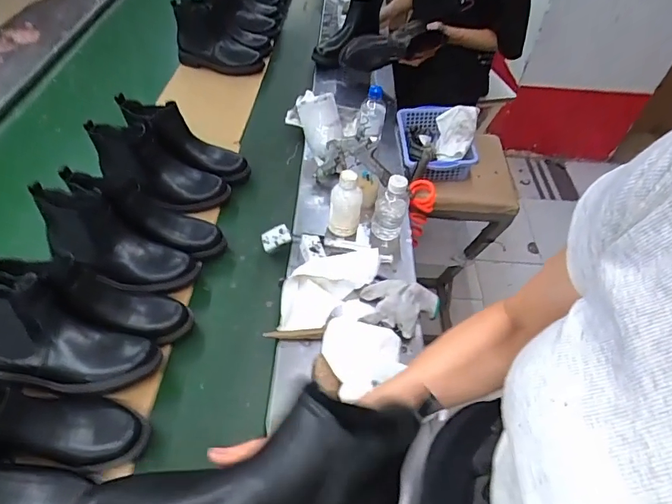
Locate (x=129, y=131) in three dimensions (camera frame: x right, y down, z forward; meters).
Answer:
(-0.413, -0.242, 0.892)

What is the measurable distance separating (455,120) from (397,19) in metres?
0.664

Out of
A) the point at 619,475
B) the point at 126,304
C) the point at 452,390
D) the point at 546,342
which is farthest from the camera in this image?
the point at 126,304

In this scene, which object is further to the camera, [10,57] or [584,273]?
[10,57]

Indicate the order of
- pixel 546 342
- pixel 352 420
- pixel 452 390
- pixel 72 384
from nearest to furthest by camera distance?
pixel 546 342 < pixel 352 420 < pixel 452 390 < pixel 72 384

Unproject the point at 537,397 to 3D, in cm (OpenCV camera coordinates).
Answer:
(12.2, 8.8, 26.9)

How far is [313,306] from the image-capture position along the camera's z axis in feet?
2.419

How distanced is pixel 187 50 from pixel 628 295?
1.411 m

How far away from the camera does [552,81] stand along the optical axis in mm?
2095

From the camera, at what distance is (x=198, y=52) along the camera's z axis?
1331 millimetres

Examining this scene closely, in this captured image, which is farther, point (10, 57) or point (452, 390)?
point (10, 57)

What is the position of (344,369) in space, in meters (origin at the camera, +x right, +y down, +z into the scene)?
(0.013, 0.175, 0.661)

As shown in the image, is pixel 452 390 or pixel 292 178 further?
pixel 292 178

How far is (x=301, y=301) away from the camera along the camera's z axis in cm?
73.5

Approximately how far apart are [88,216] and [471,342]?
0.632 meters

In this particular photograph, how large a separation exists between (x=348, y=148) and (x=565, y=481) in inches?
30.55

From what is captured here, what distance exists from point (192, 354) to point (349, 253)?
0.310 meters

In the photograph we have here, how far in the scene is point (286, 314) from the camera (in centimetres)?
71.7

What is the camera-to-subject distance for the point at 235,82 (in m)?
1.300

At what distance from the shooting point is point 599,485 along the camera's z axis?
0.226m

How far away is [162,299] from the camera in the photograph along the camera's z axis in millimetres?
729

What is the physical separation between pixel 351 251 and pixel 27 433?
1.766 ft

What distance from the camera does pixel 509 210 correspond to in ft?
3.527
